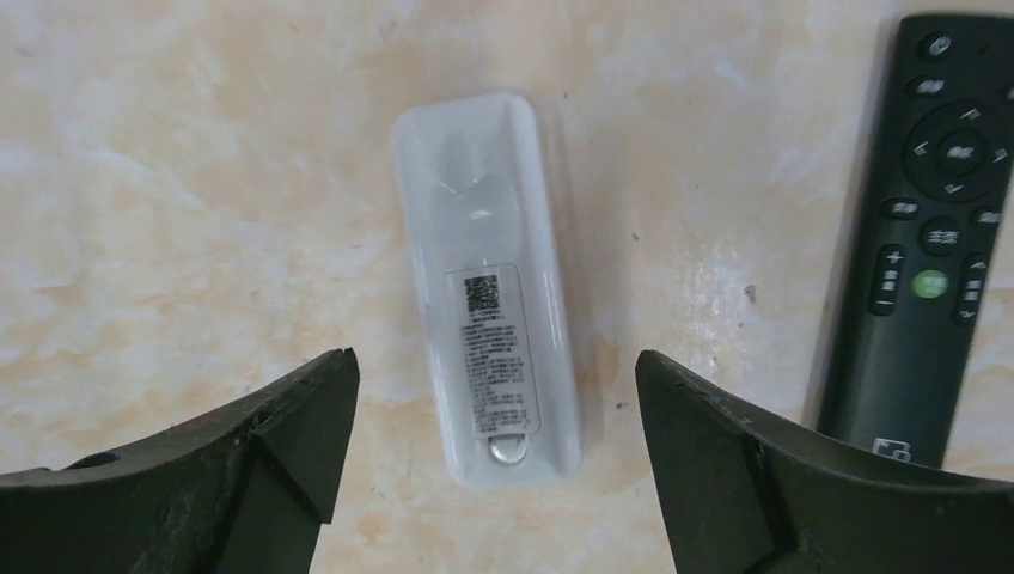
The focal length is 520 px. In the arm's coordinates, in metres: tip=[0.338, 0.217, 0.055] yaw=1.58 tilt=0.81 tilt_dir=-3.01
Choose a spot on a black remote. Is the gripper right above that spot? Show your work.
Black remote: pixel (938, 173)
Spot straight below the gripper: (502, 349)
Offset right in the image ~ 0.132 m
Offset up in the image ~ 0.056 m
Image right, in the arm's axes = (cos(yaw), sin(yaw)) = (cos(1.58), sin(1.58)) = (-0.009, 1.000)
Image up, in the arm's axes = (-sin(yaw), cos(yaw)) = (-1.000, -0.009)
Move = offset right * image right + offset up * image up = 0.132 * (-0.009, 1.000) + 0.056 * (-1.000, -0.009) = (-0.057, 0.131) m
Goal = tip + move = (0.338, 0.217) + (-0.057, 0.131) = (0.281, 0.348) m
Length of the move = sqrt((-0.057)**2 + 0.131**2) = 0.143 m
Lined up (within 0.02 m)? 0.143 >= 0.02, so no
